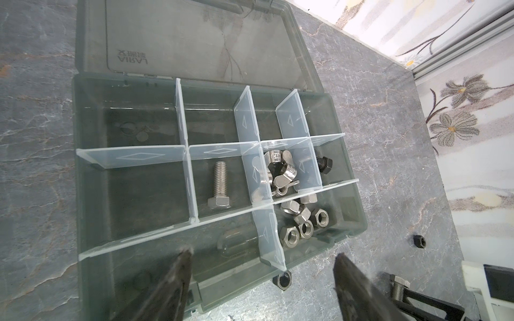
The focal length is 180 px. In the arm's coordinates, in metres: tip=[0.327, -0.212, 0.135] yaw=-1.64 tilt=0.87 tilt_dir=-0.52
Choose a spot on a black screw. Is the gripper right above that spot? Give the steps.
Black screw: pixel (324, 164)
Where the gripper would land: (209, 238)
Gap right in the image ~ 0.160 m
Gap up in the image ~ 0.094 m
Image right, in the arm's axes = (cos(yaw), sin(yaw)) = (cos(-1.64), sin(-1.64)) = (-0.069, -0.998)
Image up, in the arm's axes = (-sin(yaw), cos(yaw)) = (0.998, -0.069)
Move = gap right * image right + gap up * image up = 0.160 * (-0.069, -0.998) + 0.094 * (0.998, -0.069) = (0.083, -0.166) m
Goal = tip + move = (0.327, -0.212) + (0.083, -0.166) = (0.410, -0.378) m
Length of the move = sqrt(0.083**2 + (-0.166)**2) = 0.186 m
Lined up (within 0.02 m)? 0.186 >= 0.02, so no
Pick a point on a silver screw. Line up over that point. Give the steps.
Silver screw: pixel (219, 183)
Where the gripper would land: (209, 238)
Gap right in the image ~ 0.003 m
Gap up in the image ~ 0.055 m
Image right, in the arm's axes = (cos(yaw), sin(yaw)) = (cos(-1.64), sin(-1.64)) = (-0.069, -0.998)
Image up, in the arm's axes = (-sin(yaw), cos(yaw)) = (0.998, -0.069)
Move = gap right * image right + gap up * image up = 0.003 * (-0.069, -0.998) + 0.055 * (0.998, -0.069) = (0.055, -0.007) m
Goal = tip + move = (0.327, -0.212) + (0.055, -0.007) = (0.382, -0.219) m
Length of the move = sqrt(0.055**2 + (-0.007)**2) = 0.055 m
Already lined up (within 0.02 m)? 0.055 >= 0.02, so no
